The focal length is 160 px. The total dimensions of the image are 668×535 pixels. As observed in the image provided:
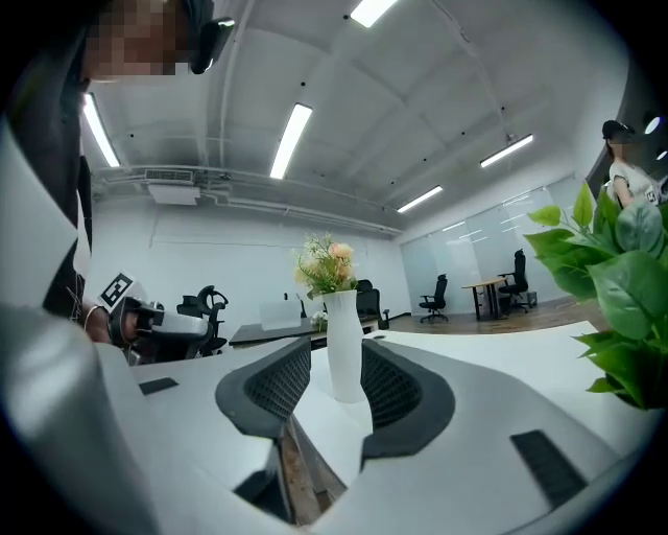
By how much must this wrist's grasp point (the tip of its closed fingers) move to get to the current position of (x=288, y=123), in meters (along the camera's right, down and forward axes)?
(-0.511, -1.635, 1.285)

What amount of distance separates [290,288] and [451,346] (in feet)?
10.61

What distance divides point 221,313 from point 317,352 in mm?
2913

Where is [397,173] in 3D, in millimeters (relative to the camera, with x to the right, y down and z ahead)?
(1643, -2378, 3666)

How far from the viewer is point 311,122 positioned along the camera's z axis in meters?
2.16

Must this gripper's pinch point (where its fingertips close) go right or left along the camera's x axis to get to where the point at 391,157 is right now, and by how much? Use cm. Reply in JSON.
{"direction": "right", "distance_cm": 131.6}

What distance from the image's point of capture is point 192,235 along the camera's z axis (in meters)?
2.58

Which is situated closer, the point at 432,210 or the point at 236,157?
the point at 236,157

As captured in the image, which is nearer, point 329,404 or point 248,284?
point 329,404

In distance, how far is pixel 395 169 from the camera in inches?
138.14

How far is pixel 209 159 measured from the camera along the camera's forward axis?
2287 millimetres

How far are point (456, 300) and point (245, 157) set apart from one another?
19.316 ft

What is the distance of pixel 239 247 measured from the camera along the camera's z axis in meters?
3.06

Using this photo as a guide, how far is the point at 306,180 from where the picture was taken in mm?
3675

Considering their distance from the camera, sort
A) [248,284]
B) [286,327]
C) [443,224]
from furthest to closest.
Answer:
[443,224] > [248,284] > [286,327]

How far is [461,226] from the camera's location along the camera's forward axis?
11.197 feet

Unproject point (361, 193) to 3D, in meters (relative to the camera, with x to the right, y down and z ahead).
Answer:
(0.812, -2.124, 4.484)

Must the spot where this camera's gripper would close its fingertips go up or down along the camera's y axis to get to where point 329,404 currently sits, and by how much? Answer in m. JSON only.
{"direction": "down", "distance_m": 0.230}

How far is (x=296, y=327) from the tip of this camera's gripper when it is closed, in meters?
1.27

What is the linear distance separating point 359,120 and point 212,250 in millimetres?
3746

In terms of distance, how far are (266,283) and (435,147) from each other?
4814mm

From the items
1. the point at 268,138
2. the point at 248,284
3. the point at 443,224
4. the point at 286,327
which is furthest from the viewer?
the point at 443,224

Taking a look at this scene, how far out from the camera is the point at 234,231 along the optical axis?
3.06m

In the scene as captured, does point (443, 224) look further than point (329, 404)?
Yes

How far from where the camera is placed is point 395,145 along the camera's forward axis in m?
2.77

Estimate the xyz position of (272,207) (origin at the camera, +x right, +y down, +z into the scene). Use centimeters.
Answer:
(-126.5, -116.7, 301.1)

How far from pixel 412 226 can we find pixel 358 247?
2.00 meters
